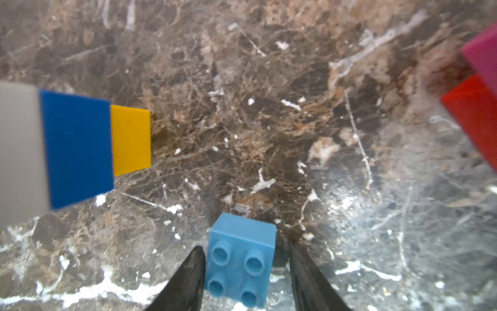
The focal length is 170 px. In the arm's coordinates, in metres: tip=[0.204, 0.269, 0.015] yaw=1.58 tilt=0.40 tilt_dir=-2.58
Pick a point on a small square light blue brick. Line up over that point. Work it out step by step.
Small square light blue brick: at (242, 258)
Going straight down, the gripper lands at: (248, 254)
Error right in the picture ≈ 0.000 m
Error up in the picture ≈ 0.006 m, ignoring height (the point only appears below the landing spot because of the viewpoint)
Picture right, in the arm's axes = (cos(yaw), sin(yaw)) = (cos(1.58), sin(1.58)) = (-0.009, 1.000)
Picture up, in the arm's axes = (-sin(yaw), cos(yaw)) = (-1.000, -0.009)
Move = error right × picture right + error up × picture up = 0.000 × (-0.009, 1.000) + 0.006 × (-1.000, -0.009) = (-0.006, 0.000) m
Target = tip + move = (0.204, 0.269) + (-0.006, 0.000) = (0.198, 0.269) m
Length of the move = √((-0.006)² + 0.000²) = 0.006 m
Lined up before the move (within 0.02 m)? 0.006 < 0.02, so yes
